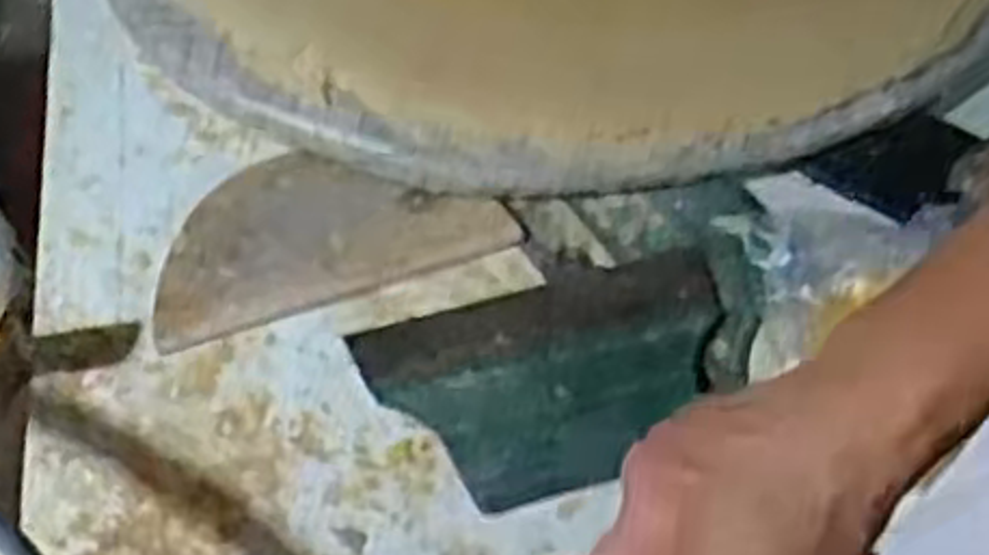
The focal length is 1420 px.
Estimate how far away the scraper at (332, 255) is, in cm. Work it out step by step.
Edge pixels: (150, 331), (516, 219)
Actual size ~ 21.6 cm
Size in pixels = sqrt((516 - 150)**2 + (331 - 219)**2) = 383 px
Distance from the camera = focal length * actual size / size in pixels = 1420 * 21.6 / 383 = 80.1 cm
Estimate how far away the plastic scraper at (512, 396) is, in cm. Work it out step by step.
Edge pixels: (371, 394), (719, 299)
Actual size ~ 18.8 cm
Size in pixels = sqrt((719 - 371)**2 + (394 - 299)**2) = 361 px
Distance from the camera = focal length * actual size / size in pixels = 1420 * 18.8 / 361 = 74.0 cm
